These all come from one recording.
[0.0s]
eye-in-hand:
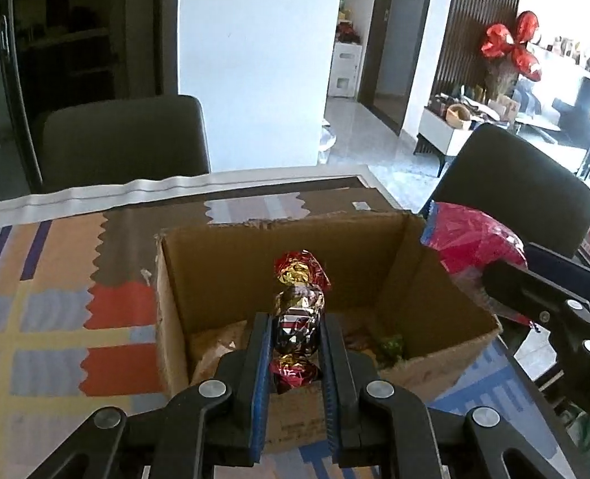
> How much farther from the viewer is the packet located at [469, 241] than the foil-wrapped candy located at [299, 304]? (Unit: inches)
Around 0.8 inches.
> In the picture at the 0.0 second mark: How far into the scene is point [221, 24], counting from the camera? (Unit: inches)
Around 42.0 inches.
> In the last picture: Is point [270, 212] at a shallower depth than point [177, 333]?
No.
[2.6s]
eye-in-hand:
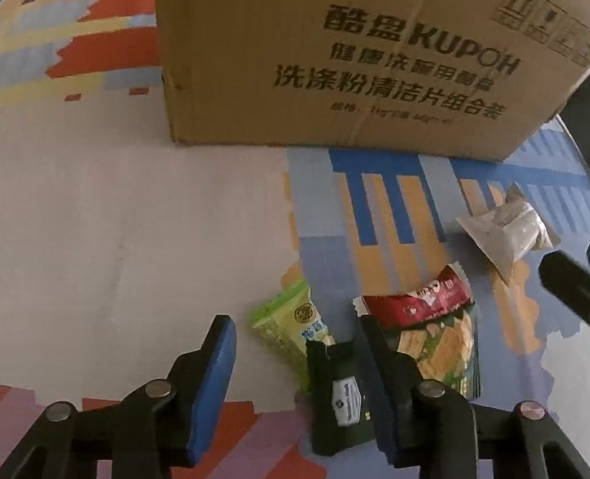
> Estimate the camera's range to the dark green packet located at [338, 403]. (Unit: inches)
Around 4.8 inches.
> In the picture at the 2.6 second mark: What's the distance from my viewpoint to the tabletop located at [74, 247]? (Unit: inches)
Around 5.9 inches.
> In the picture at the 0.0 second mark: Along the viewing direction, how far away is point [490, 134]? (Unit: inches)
Around 28.2 inches.
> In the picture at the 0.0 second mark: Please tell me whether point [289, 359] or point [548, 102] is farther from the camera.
Point [548, 102].
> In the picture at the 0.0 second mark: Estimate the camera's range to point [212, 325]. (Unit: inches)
Around 13.6 inches.
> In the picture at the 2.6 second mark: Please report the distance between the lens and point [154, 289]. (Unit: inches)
Around 5.9 inches.
